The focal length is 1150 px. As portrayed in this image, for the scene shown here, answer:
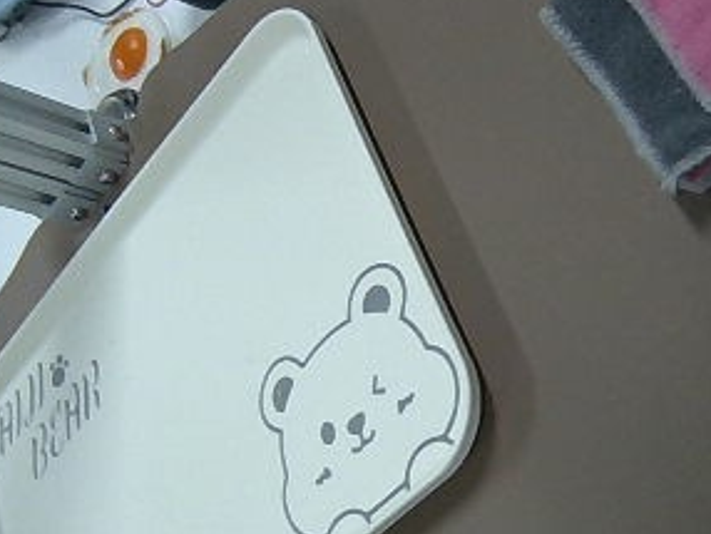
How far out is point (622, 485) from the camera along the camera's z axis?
1.278ft

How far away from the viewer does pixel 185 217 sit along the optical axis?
0.627 meters

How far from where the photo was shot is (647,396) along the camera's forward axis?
39.1 centimetres

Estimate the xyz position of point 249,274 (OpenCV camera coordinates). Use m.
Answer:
(-0.051, 0.004, 0.574)

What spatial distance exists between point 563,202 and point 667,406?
0.095m

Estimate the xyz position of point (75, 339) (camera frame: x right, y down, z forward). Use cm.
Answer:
(-16.1, 4.3, 68.6)

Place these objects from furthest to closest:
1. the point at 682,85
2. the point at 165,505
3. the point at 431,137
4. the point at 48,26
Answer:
the point at 48,26, the point at 165,505, the point at 431,137, the point at 682,85

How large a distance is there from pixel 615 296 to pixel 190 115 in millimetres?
293

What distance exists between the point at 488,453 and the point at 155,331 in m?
0.247

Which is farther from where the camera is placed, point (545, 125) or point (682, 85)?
point (545, 125)

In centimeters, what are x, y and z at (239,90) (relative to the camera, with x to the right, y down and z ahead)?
(-5.8, -9.0, 61.1)

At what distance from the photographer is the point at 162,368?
0.614 m

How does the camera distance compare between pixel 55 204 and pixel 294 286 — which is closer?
pixel 294 286

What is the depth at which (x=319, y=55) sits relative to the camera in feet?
1.865

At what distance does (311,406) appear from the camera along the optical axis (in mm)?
517

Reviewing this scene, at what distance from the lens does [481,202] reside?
47.1 centimetres

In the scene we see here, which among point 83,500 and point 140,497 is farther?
point 83,500

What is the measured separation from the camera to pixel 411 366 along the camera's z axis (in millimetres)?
477

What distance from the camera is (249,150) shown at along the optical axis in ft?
1.956

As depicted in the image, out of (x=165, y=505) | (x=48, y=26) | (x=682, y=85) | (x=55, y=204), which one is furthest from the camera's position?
(x=48, y=26)

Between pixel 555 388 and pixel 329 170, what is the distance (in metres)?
0.175

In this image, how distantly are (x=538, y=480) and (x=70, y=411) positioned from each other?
0.344 meters

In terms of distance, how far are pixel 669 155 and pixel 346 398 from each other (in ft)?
0.607
